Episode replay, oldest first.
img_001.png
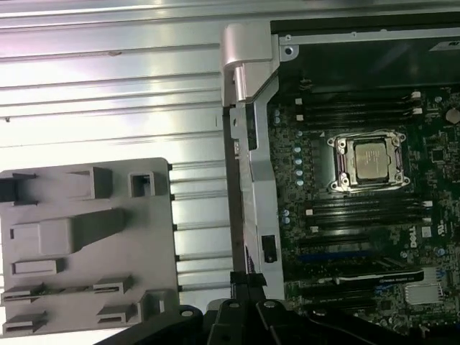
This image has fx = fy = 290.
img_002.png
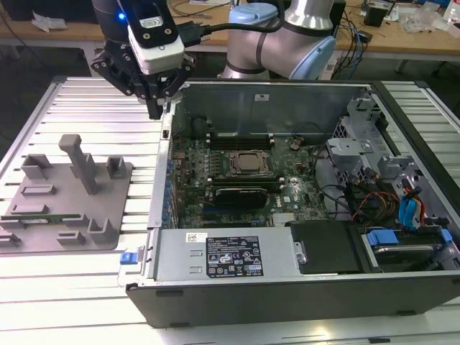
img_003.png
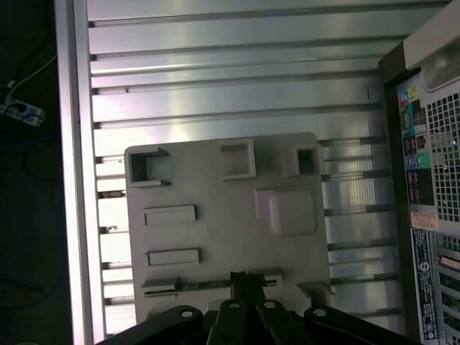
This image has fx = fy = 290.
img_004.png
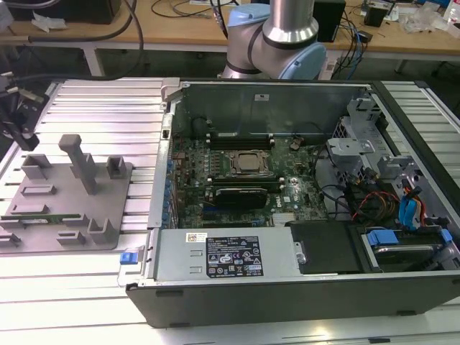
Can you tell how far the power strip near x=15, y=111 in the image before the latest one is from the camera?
111.0 cm

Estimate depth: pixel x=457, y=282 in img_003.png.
27.2 cm

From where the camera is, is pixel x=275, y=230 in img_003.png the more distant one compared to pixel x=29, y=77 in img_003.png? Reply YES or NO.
NO

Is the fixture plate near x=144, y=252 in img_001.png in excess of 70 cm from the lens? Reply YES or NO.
NO

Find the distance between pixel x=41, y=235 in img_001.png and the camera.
22.4 cm

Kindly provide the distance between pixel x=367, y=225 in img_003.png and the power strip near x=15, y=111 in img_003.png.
131.0 cm

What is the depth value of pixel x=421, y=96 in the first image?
36.5 cm

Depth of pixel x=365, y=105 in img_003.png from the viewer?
33.1 cm

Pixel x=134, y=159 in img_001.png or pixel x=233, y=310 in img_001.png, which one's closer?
pixel x=233, y=310 in img_001.png

